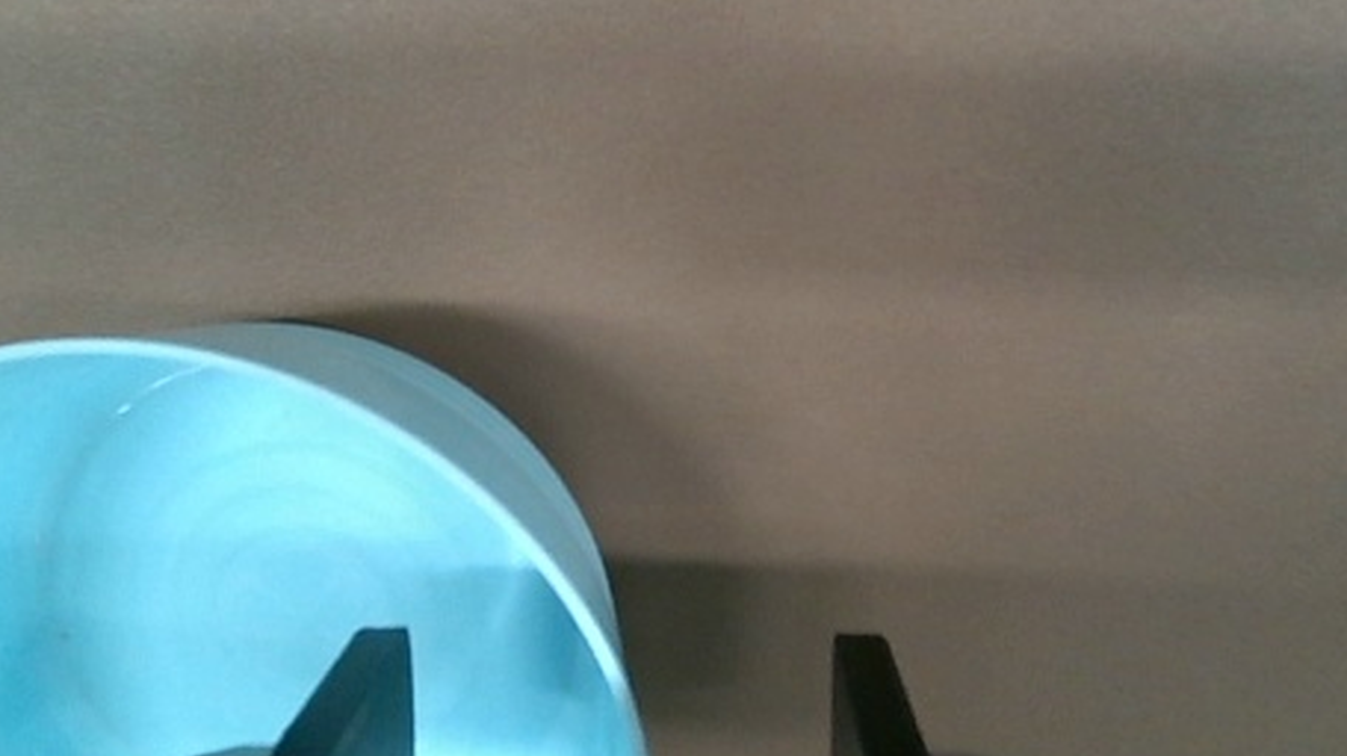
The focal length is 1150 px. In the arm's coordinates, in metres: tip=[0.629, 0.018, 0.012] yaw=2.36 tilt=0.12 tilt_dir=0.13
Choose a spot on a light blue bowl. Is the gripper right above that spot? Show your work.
Light blue bowl: pixel (57, 571)
Going straight down, the gripper lands at: (629, 689)
Gap right in the picture ≈ -0.089 m
Gap up in the picture ≈ 0.013 m
Picture right, in the arm's axes = (cos(yaw), sin(yaw)) = (cos(2.36), sin(2.36)) = (-0.710, 0.704)
Picture up, in the arm's axes = (-sin(yaw), cos(yaw)) = (-0.704, -0.710)
Move = gap right × picture right + gap up × picture up = -0.089 × (-0.710, 0.704) + 0.013 × (-0.704, -0.710) = (0.054, -0.072) m
Goal = tip + move = (0.629, 0.018) + (0.054, -0.072) = (0.683, -0.054) m
Length of the move = √(0.054² + (-0.072)²) = 0.090 m
Lined up (within 0.02 m)? 0.090 ≥ 0.02, so no
